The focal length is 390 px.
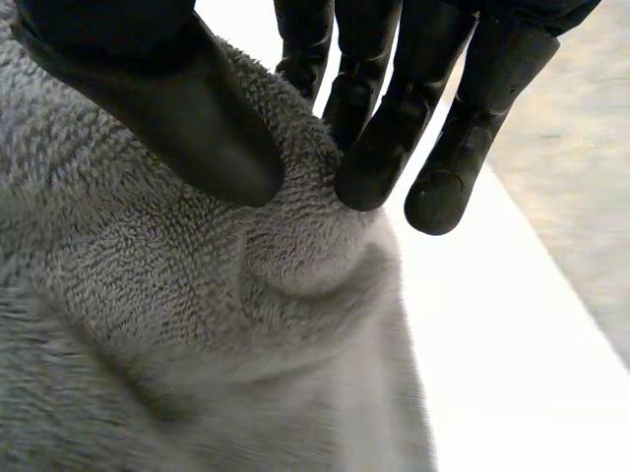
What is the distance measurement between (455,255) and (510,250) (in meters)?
0.134

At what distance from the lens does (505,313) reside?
38.1cm

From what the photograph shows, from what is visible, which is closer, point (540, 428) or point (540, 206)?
point (540, 428)

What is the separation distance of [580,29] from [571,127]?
14.3 centimetres

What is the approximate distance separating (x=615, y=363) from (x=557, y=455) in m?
0.234

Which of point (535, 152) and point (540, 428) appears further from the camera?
point (535, 152)

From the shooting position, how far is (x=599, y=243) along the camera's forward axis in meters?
0.497

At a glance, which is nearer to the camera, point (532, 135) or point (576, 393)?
point (576, 393)

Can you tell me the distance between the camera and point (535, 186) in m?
0.569

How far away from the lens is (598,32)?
0.528 metres

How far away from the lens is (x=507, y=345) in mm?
346

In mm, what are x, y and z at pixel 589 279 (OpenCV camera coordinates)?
(362, 61, 501)

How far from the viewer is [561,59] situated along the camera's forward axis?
22.10 inches

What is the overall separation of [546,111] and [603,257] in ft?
0.745

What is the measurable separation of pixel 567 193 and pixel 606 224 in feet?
0.214

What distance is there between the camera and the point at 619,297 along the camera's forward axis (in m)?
0.473

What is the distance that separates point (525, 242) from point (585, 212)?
0.086 meters

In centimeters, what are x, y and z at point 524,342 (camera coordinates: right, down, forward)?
(20.3, 10.5, 36.7)

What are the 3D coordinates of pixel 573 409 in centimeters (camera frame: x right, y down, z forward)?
(23.5, 15.9, 34.5)

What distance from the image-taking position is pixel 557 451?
296 mm

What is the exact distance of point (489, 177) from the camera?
606 millimetres
